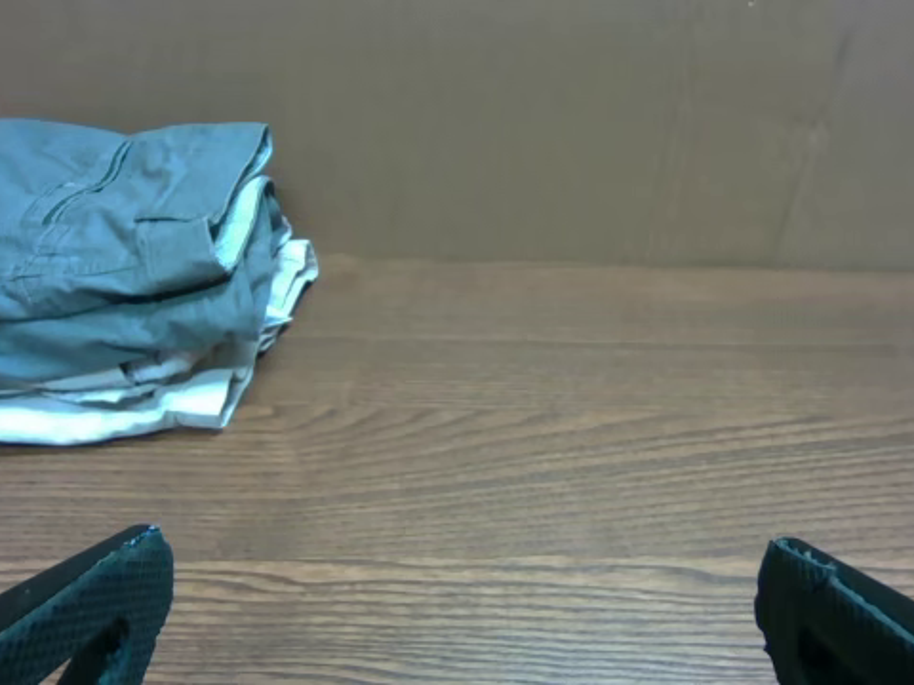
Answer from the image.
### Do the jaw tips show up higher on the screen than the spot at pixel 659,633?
Yep.

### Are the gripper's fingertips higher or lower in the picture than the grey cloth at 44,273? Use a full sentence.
The gripper's fingertips are lower in the picture.

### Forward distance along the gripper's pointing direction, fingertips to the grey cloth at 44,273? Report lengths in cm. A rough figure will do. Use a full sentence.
Ignoring sideways offset, the grey cloth at 44,273 is ahead of the fingertips along the tool axis by 24 centimeters.

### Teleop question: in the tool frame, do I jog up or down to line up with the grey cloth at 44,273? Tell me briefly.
The gripper should go down.

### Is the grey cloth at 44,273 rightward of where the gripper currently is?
nope

